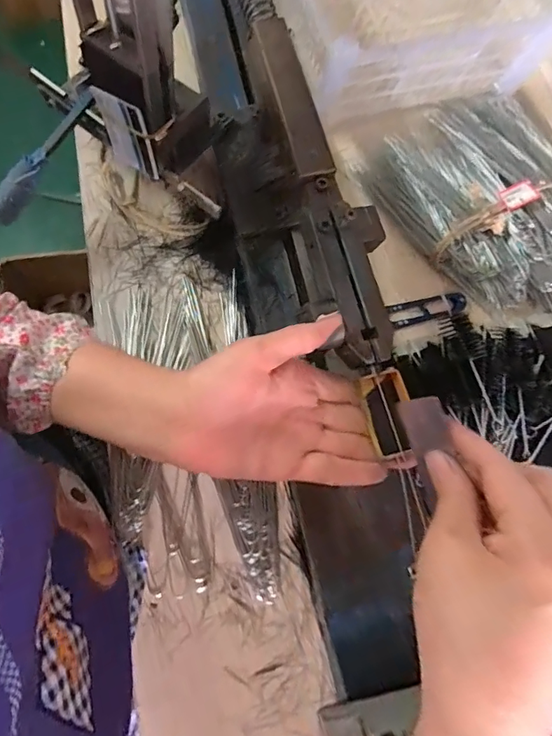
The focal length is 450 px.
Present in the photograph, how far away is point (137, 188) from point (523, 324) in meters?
0.43

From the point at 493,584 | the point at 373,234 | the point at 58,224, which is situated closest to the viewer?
the point at 493,584

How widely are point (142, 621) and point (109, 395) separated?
0.749 ft

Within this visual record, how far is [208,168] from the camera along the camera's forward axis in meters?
0.46

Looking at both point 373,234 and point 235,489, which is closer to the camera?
point 373,234

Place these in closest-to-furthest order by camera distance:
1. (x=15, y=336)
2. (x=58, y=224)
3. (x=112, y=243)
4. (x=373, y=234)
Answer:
(x=15, y=336)
(x=373, y=234)
(x=112, y=243)
(x=58, y=224)

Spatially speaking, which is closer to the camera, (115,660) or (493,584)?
(493,584)

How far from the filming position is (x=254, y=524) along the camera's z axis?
0.42 m

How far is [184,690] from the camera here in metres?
0.41

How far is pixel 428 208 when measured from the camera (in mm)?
497

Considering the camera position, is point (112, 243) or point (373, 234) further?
point (112, 243)

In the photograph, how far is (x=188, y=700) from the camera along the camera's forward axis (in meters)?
0.41

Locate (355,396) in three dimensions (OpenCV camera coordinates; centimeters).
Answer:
(4.7, 1.3, 31.1)

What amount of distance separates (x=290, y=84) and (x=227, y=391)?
0.27 m

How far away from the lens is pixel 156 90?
0.990ft

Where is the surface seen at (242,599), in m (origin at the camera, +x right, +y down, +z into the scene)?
(-0.037, 0.190, 0.424)

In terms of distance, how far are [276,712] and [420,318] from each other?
367 millimetres

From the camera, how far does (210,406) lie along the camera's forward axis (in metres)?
0.28

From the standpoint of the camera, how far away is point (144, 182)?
0.45m

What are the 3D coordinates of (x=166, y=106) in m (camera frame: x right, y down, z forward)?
(-0.090, -0.215, 0.321)

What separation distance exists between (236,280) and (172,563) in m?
0.27

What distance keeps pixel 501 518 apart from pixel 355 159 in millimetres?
419

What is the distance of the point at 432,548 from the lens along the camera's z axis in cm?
24.5
